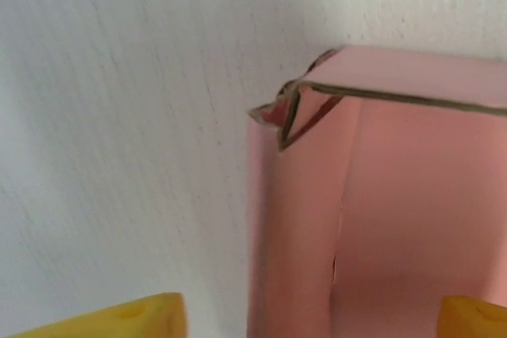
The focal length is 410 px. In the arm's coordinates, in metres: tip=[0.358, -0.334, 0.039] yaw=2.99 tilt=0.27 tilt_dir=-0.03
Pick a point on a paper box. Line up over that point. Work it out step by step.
Paper box: at (434, 213)
Spot straight below the gripper: (331, 261)
Offset right in the picture ≈ 0.024 m
Offset up in the picture ≈ 0.017 m
Picture right, in the arm's axes = (cos(yaw), sin(yaw)) = (cos(2.99), sin(2.99)) = (-0.989, 0.151)
Picture up, in the arm's axes = (-sin(yaw), cos(yaw)) = (-0.151, -0.989)
Move = offset right × picture right + offset up × picture up = 0.024 × (-0.989, 0.151) + 0.017 × (-0.151, -0.989) = (-0.026, -0.013) m
Goal = tip + move = (0.358, -0.334) + (-0.026, -0.013) = (0.332, -0.347) m
Length of the move = √((-0.026)² + (-0.013)²) = 0.029 m
Lined up already (within 0.02 m)? 0.029 ≥ 0.02, so no
